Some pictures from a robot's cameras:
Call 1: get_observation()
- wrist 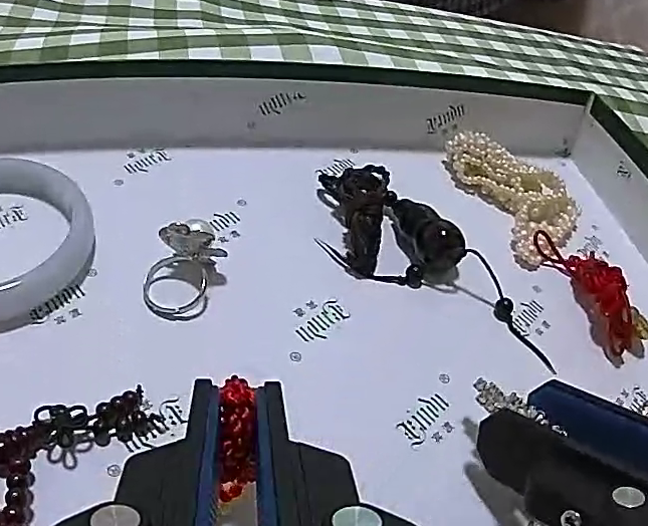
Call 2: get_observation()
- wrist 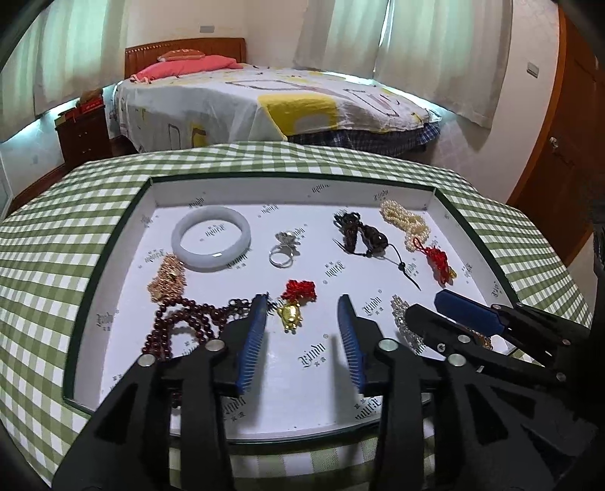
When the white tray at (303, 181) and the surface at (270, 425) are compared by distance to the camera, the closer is the surface at (270, 425).
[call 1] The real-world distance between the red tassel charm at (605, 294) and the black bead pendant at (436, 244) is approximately 6.4 cm.
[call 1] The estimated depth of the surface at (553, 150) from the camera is 28.2 cm.
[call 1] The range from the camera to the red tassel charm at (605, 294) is 20.1 cm.
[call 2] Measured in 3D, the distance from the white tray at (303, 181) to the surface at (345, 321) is 16.1 cm.
